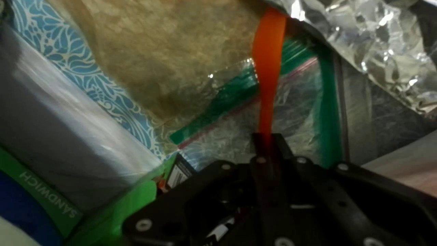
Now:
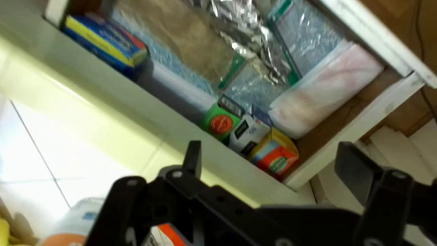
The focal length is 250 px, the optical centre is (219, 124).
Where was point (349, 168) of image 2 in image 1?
on the gripper
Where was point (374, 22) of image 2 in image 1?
out of view
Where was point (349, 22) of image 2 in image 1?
out of view
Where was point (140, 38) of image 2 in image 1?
out of view
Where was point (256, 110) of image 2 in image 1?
hidden
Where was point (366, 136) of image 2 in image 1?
hidden
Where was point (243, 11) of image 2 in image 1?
out of view
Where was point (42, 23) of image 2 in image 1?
out of view
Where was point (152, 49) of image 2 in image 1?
[23, 8]
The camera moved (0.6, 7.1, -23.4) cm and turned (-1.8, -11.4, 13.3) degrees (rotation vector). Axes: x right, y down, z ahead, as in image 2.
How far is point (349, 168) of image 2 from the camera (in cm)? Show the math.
In image 1: it moves with the camera, so can't triangulate
Depth by eye: about 14.3 cm
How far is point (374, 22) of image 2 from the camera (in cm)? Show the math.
In image 1: out of view, so can't triangulate
Depth by eye: about 27.3 cm
